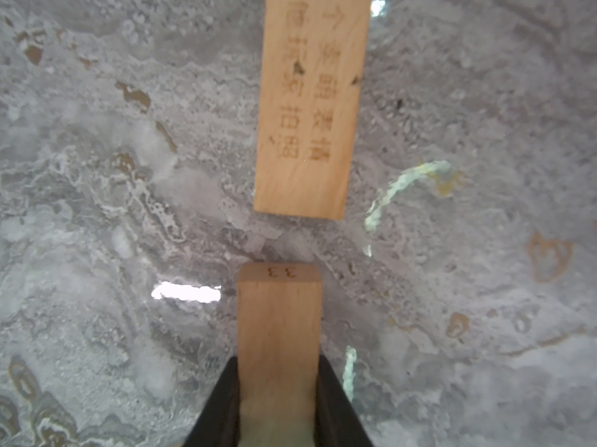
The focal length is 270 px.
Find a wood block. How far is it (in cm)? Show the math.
Position in the image: (278, 289)
Endpoints: (238, 362), (318, 362)
Size in pixels = 318 − 238 = 80 px
Physical size ≈ 2.4 cm
Depth = focal length × physical size ÷ size in pixels = 270 × 2.4 ÷ 80 = 8.1 cm
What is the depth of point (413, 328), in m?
0.092
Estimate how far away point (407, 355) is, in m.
0.094
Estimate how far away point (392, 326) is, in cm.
9.2
